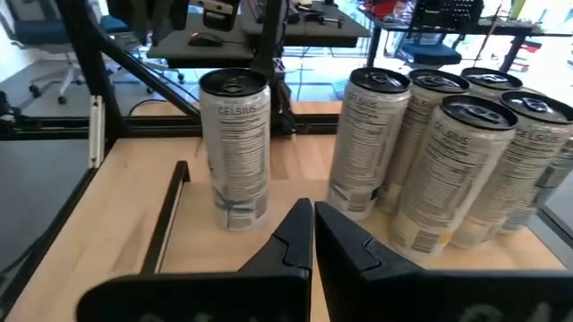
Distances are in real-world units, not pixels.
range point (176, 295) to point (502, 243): 0.377 m
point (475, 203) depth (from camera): 0.271 m
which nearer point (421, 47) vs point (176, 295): Point (176, 295)
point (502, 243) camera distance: 0.313 m
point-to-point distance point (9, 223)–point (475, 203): 0.670 m
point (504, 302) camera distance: 0.036 m
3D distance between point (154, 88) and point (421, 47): 2.758 m
